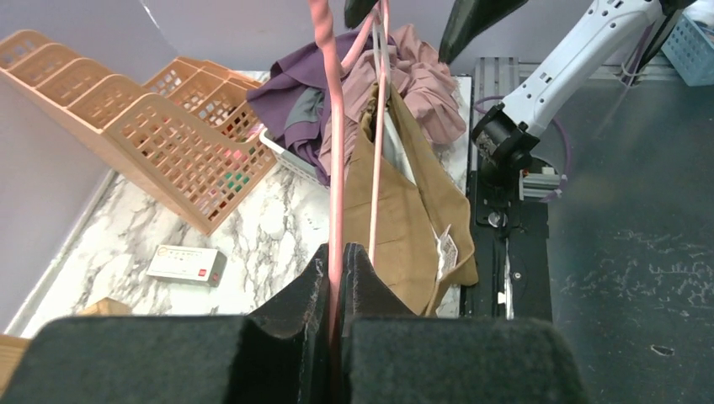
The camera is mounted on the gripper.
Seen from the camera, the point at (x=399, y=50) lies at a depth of 26 in.
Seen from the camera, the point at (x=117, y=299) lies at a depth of 24 in.
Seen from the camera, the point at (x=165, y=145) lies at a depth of 20 in.
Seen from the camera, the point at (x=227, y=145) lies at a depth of 24 in.
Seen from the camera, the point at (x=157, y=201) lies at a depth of 28 in.
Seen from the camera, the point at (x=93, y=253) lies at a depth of 26 in.
